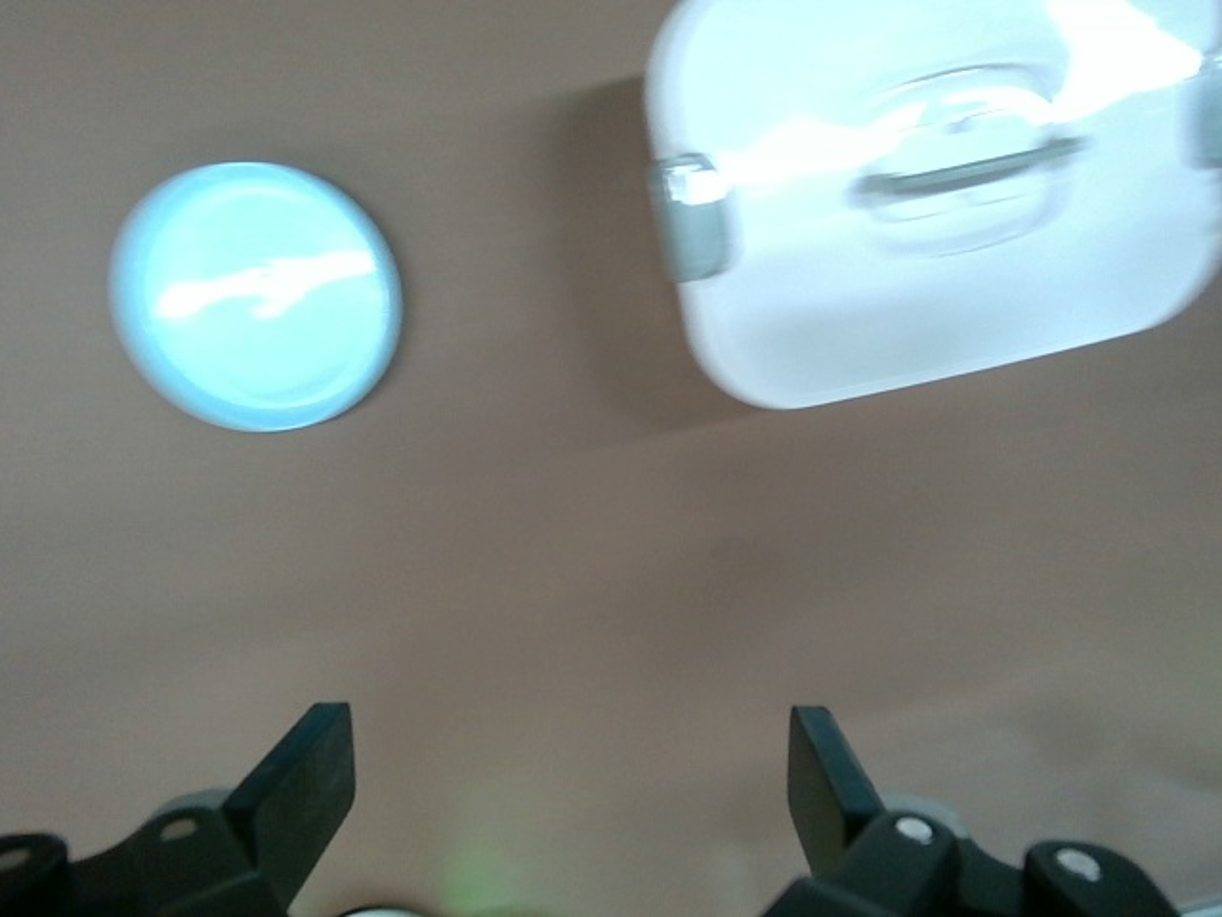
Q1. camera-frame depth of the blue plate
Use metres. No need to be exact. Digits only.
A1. 0.53

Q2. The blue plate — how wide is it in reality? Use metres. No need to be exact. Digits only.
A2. 0.20

